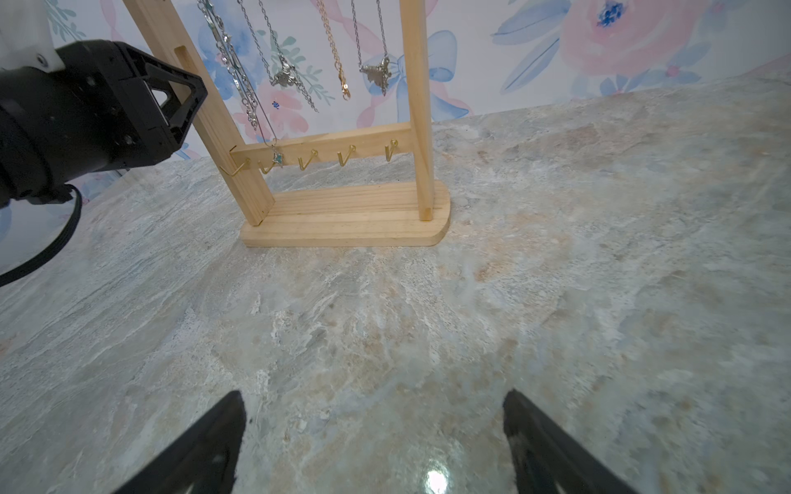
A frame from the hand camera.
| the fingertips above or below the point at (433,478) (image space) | above |
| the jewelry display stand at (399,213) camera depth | 302 millimetres |
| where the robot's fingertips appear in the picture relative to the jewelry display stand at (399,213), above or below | below |
